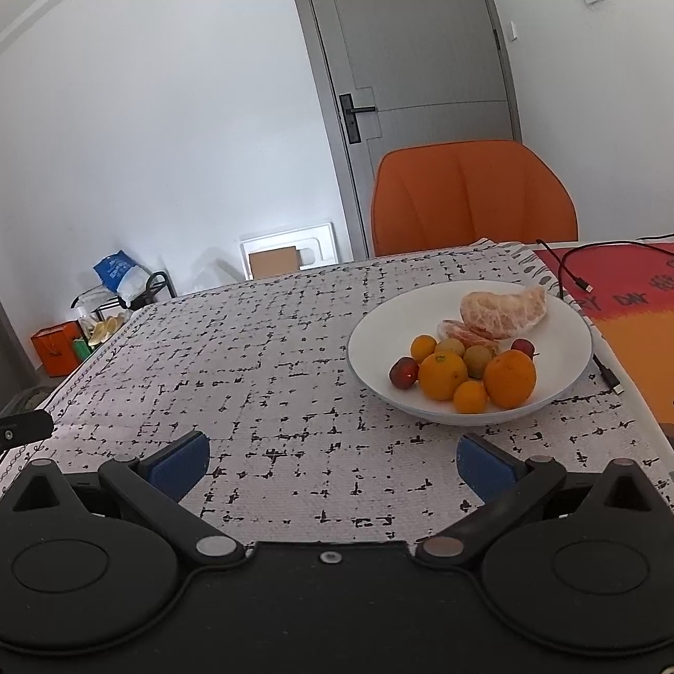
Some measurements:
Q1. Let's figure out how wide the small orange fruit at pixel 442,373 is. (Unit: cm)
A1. 3.2 cm.

